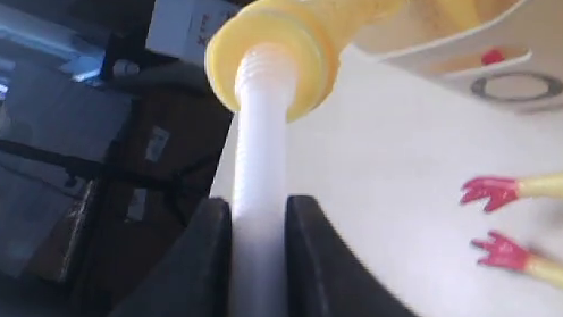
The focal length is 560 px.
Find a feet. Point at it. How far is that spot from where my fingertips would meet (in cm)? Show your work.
Where the fingertips would meet: pixel (264, 245), depth: about 12.0 cm
Feet: pixel (501, 191), depth: about 39.3 cm
Ahead = object depth - fingertip depth = 39.3 - 12.0 = 27.3 cm
Right of the fingertips: about 16.8 cm
Down from the fingertips: about 3.8 cm
Straight-line distance = sqrt(ahead^2 + right^2 + down^2) = sqrt(27.3^2 + 16.8^2 + 3.8^2) = 32.3 cm
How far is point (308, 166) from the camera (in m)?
0.664
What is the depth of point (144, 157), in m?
1.941
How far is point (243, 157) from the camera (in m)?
0.119
